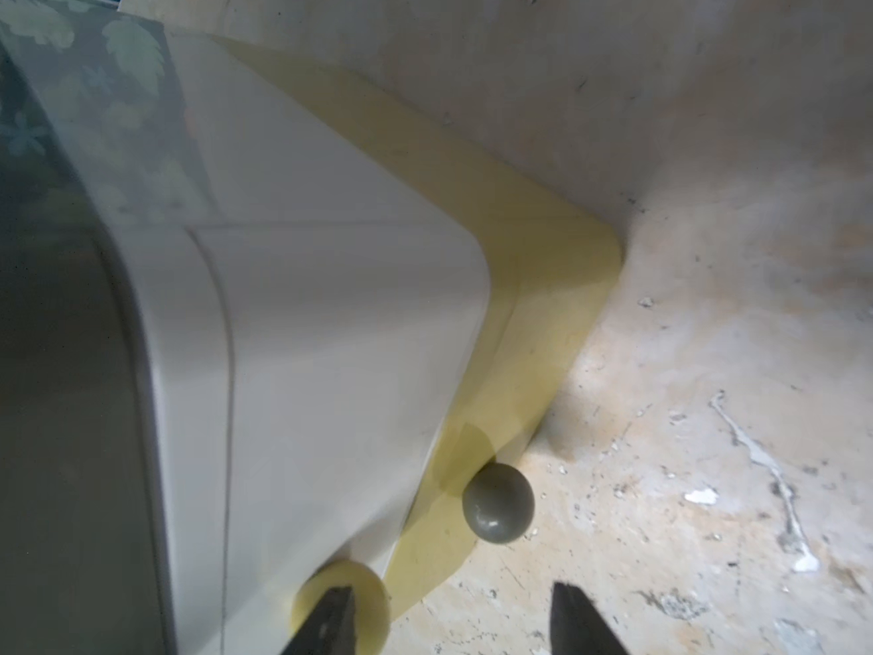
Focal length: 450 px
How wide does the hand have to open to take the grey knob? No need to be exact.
Approximately 27mm.
